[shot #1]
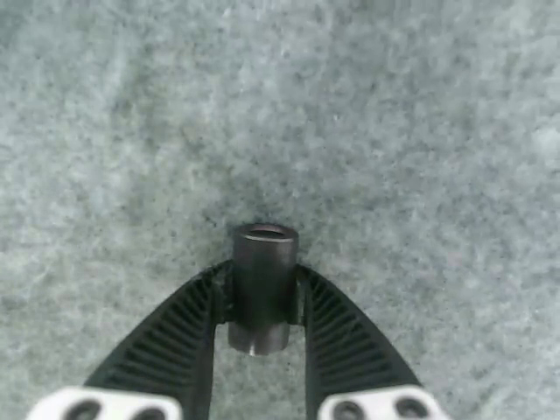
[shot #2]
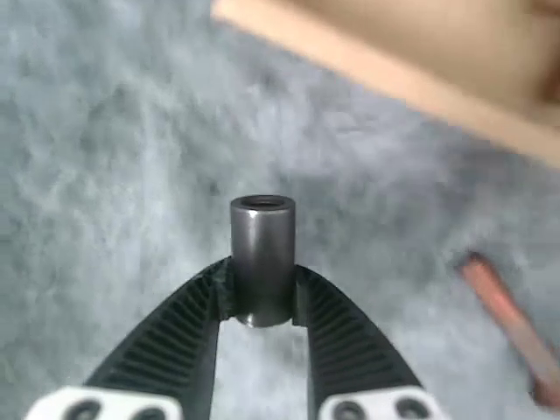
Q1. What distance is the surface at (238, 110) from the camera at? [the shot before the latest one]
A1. 4.3 inches.

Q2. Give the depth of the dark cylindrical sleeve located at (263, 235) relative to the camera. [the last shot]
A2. 4.3 inches.

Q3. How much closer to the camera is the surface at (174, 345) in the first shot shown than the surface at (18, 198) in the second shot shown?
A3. 2.1 inches.

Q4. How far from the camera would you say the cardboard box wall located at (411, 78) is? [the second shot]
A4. 3.5 inches.

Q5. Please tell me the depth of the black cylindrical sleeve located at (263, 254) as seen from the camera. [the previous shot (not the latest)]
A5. 4.2 inches.

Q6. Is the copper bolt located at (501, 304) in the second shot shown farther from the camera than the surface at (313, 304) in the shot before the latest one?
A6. Yes.

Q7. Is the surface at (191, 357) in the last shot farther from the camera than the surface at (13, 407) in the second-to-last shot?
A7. No.

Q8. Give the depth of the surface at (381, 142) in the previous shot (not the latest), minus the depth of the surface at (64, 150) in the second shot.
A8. -1.0 inches.

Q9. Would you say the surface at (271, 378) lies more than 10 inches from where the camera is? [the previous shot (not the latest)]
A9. No.

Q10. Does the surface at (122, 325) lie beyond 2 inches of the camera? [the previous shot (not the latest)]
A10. Yes.

